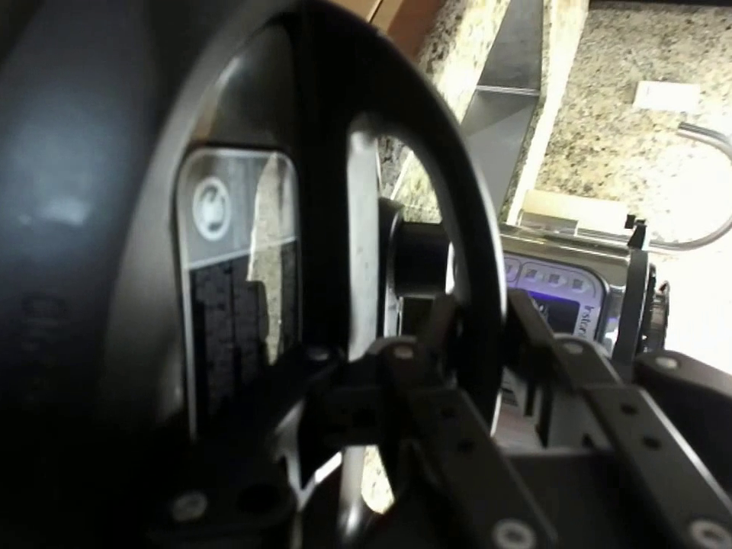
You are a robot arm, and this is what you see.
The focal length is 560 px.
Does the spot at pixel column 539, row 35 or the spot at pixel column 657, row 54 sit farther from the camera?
spot at pixel column 657, row 54

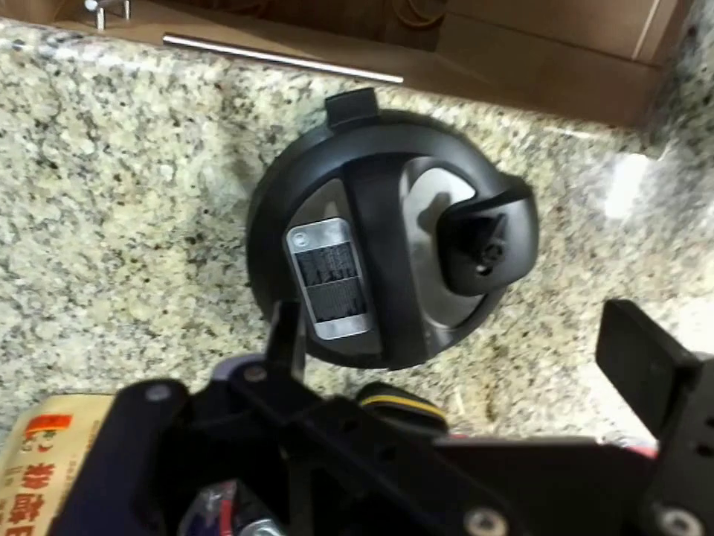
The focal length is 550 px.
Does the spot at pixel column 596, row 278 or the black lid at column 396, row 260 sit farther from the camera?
spot at pixel column 596, row 278

